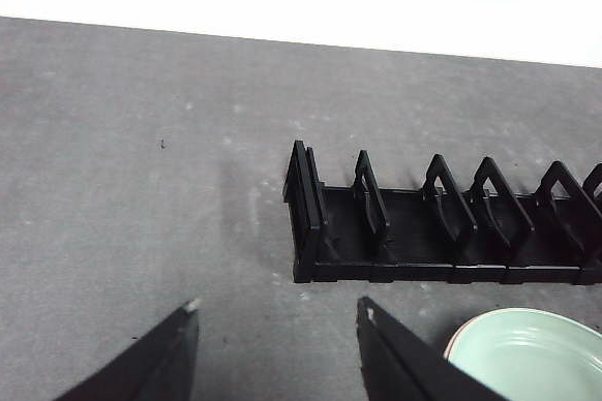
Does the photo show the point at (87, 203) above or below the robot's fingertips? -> above
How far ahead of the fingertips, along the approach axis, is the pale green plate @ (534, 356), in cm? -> 24.1
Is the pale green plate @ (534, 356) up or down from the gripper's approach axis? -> down
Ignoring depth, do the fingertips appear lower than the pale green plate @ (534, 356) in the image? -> no
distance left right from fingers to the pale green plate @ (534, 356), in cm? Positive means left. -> -22.6
